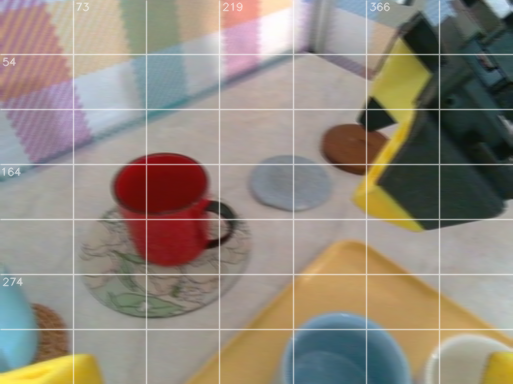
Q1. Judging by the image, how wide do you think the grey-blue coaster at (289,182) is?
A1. ~110 millimetres

